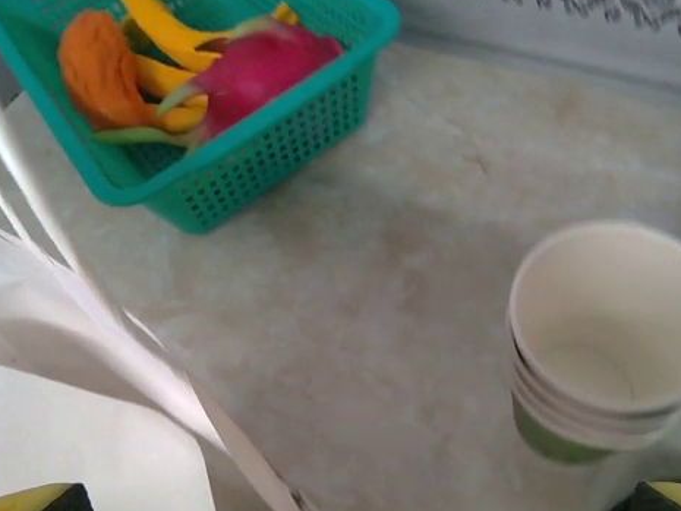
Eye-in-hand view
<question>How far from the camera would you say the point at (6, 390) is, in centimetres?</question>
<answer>19.9 cm</answer>
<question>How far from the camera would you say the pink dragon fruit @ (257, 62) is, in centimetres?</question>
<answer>45.2 cm</answer>
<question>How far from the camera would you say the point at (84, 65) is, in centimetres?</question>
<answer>51.9 cm</answer>
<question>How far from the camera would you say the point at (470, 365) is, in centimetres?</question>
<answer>39.5 cm</answer>
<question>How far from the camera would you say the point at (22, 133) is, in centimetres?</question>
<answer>62.4 cm</answer>
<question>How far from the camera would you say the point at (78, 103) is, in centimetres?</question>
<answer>51.4 cm</answer>
